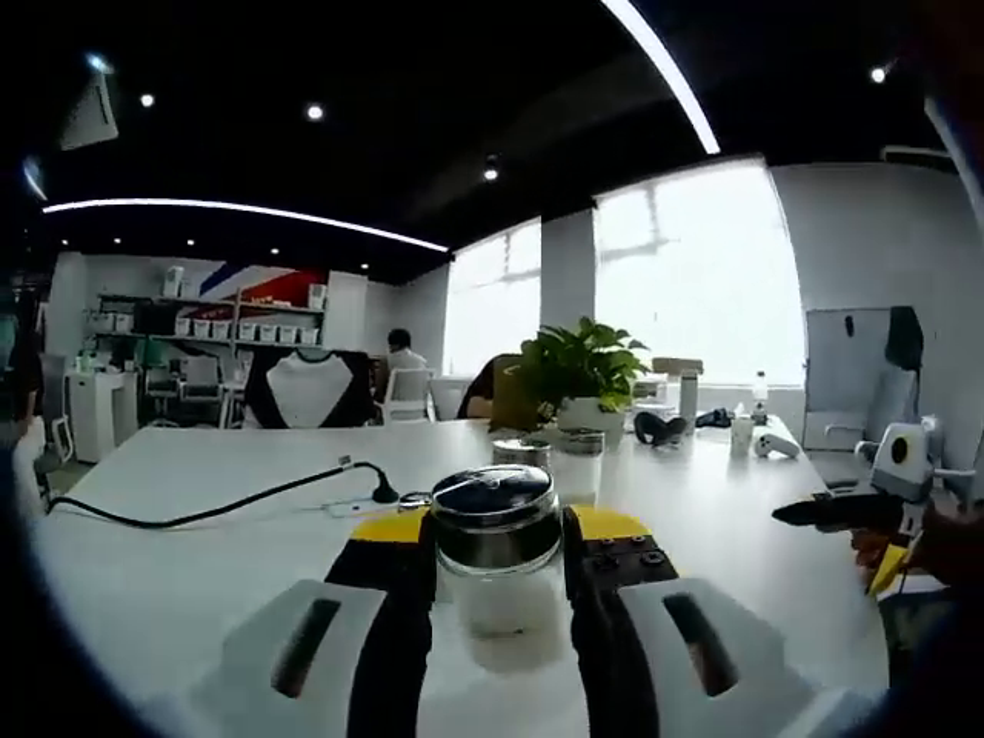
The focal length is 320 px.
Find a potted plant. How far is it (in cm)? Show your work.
Pixel: (578, 375)
Edge pixels: (521, 351), (630, 393)
Size in the image = √((630 − 521)² + (393 − 351)²) = 117 px
True size ≈ 35.7 cm
Distance = focal length × true size ÷ size in the image = 320 × 35.7 ÷ 117 = 97.6 cm
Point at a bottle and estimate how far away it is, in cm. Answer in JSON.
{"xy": [760, 391], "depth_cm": 83.8}
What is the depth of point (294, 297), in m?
4.085
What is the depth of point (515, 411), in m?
1.052
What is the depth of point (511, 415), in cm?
106.5
